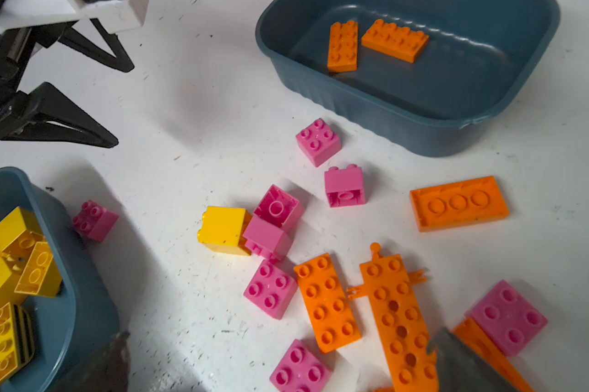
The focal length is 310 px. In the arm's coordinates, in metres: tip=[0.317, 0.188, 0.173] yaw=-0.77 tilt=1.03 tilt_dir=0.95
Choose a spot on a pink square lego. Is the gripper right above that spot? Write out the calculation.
Pink square lego: at (503, 313)
Where the gripper would land: (336, 361)
Error right in the picture ≈ 0.111 m
Error up in the picture ≈ 0.023 m
Picture right, in the arm's axes = (cos(yaw), sin(yaw)) = (cos(-0.77), sin(-0.77)) = (0.718, -0.696)
Picture up, in the arm's axes = (-sin(yaw), cos(yaw)) = (0.696, 0.718)
Move = error right × picture right + error up × picture up = 0.111 × (0.718, -0.696) + 0.023 × (0.696, 0.718) = (0.096, -0.061) m
Goal = tip + move = (0.317, 0.188) + (0.096, -0.061) = (0.413, 0.127) m
Length of the move = √(0.096² + (-0.061)²) = 0.114 m
Lined up (within 0.02 m)? 0.114 ≥ 0.02, so no
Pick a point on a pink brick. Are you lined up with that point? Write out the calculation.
Pink brick: at (271, 290)
Where the gripper would land: (336, 361)
Error right in the picture ≈ -0.045 m
Error up in the picture ≈ 0.046 m
Picture right, in the arm's axes = (cos(yaw), sin(yaw)) = (cos(-0.77), sin(-0.77)) = (0.718, -0.696)
Picture up, in the arm's axes = (-sin(yaw), cos(yaw)) = (0.696, 0.718)
Move = error right × picture right + error up × picture up = -0.045 × (0.718, -0.696) + 0.046 × (0.696, 0.718) = (0.000, 0.064) m
Goal = tip + move = (0.317, 0.188) + (0.000, 0.064) = (0.317, 0.252) m
Length of the move = √(0.000² + 0.064²) = 0.064 m
Lined up (within 0.02 m)? 0.064 ≥ 0.02, so no
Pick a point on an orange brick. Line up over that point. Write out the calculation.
Orange brick: at (463, 203)
Where the gripper would land: (336, 361)
Error right in the picture ≈ 0.111 m
Error up in the picture ≈ 0.099 m
Picture right, in the arm's axes = (cos(yaw), sin(yaw)) = (cos(-0.77), sin(-0.77)) = (0.718, -0.696)
Picture up, in the arm's axes = (-sin(yaw), cos(yaw)) = (0.696, 0.718)
Move = error right × picture right + error up × picture up = 0.111 × (0.718, -0.696) + 0.099 × (0.696, 0.718) = (0.149, -0.006) m
Goal = tip + move = (0.317, 0.188) + (0.149, -0.006) = (0.466, 0.182) m
Length of the move = √(0.149² + (-0.006)²) = 0.149 m
Lined up already (within 0.02 m)? 0.149 ≥ 0.02, so no
